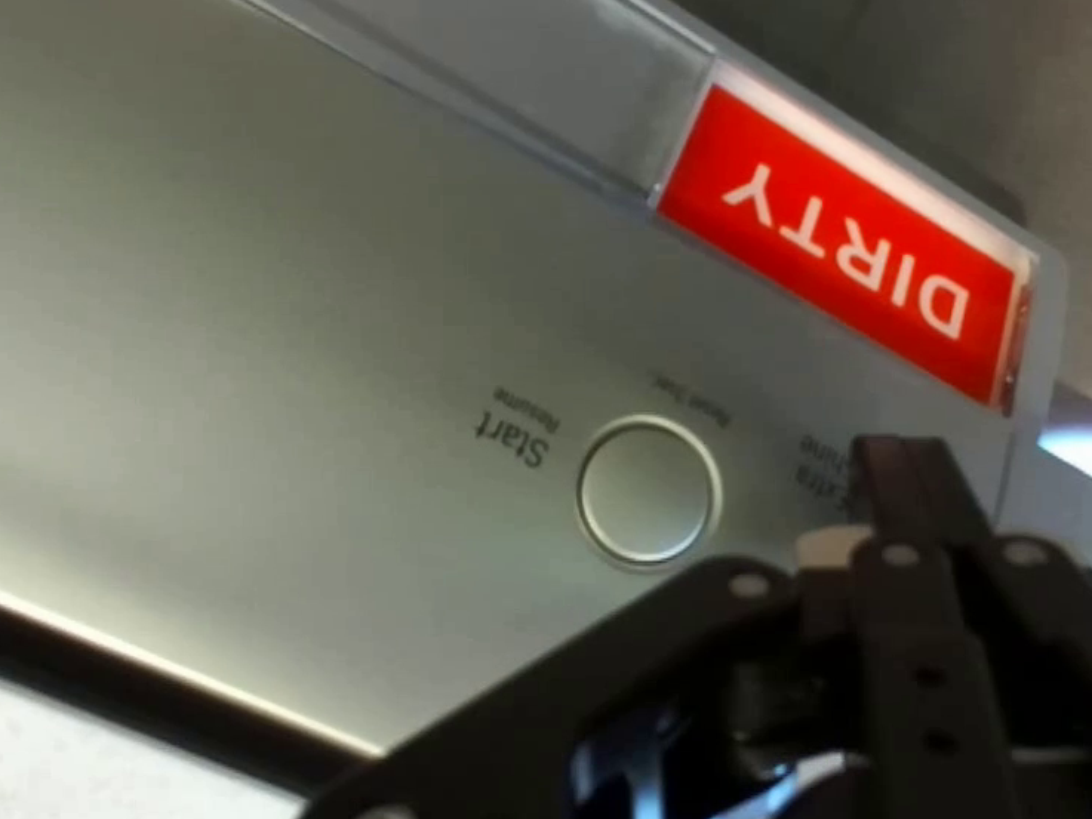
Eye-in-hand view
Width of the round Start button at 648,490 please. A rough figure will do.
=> 23 mm
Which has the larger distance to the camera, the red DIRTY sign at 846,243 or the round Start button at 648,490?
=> the red DIRTY sign
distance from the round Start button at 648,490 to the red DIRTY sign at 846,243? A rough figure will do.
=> 71 mm
